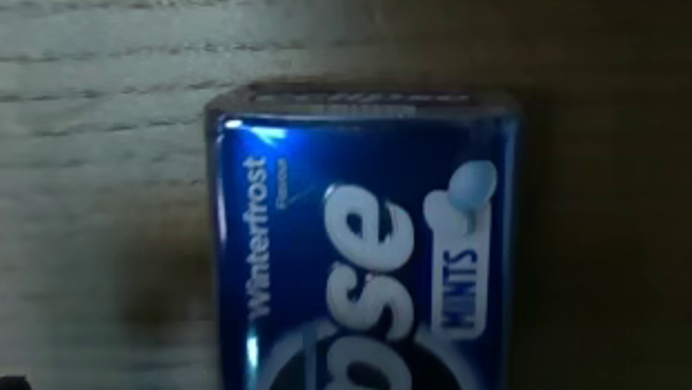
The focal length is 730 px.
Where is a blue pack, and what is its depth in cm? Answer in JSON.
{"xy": [361, 174], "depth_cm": 9.2}
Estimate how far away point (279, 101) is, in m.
0.101
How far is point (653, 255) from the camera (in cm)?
11.9
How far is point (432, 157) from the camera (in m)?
0.091
